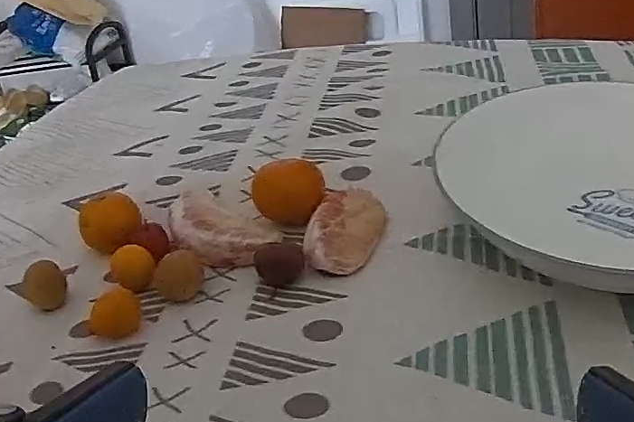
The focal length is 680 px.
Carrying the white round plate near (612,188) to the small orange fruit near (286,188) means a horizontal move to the left in the frame.
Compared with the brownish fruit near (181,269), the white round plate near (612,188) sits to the right in the photo.
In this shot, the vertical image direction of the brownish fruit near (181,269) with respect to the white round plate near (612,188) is down.
